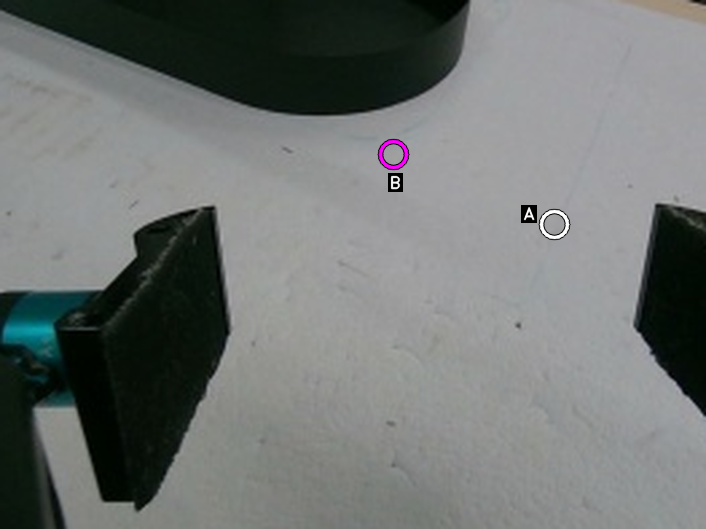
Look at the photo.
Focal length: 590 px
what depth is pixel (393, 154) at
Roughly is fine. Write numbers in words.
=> twenty-five centimetres
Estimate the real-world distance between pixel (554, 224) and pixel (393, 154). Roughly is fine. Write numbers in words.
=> seven centimetres
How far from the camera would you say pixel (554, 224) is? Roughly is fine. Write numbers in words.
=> twenty-two centimetres
